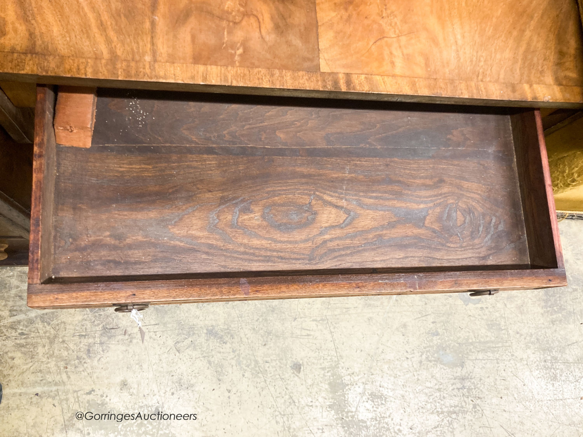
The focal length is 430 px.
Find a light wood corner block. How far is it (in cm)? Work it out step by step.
Location: (75, 116)
Edges: (72, 145), (78, 87)
Size in pixels = sqrt((78 - 72)**2 + (145 - 87)**2) = 58 px
True size ~ 7.5 cm
Distance = focal length * true size / size in pixels = 430 * 7.5 / 58 = 55.6 cm
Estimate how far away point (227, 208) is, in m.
0.60
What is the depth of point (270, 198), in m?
0.61
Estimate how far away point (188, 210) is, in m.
0.59
